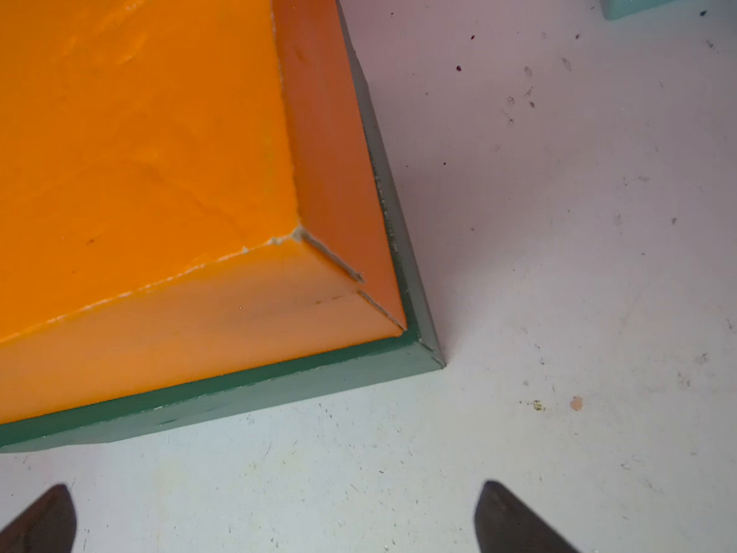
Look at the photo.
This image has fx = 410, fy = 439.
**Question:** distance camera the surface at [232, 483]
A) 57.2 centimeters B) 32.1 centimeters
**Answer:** B) 32.1 centimeters

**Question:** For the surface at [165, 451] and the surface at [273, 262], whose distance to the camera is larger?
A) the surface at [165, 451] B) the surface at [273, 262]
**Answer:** A) the surface at [165, 451]

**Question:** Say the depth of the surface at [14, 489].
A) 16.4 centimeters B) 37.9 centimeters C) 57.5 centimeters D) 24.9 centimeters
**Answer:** B) 37.9 centimeters

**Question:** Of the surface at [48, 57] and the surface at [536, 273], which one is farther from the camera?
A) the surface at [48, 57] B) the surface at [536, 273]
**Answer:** B) the surface at [536, 273]

